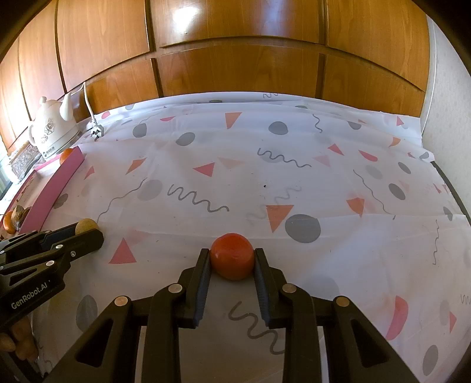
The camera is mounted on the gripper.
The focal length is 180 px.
To place the yellowish fruit at (84, 225) at the red tomato-like fruit at (231, 253), which direction across the image would it travel, left or right?
right
Is the width of the red tomato-like fruit at (231, 253) larger than 4 centimeters? Answer yes or no.
no
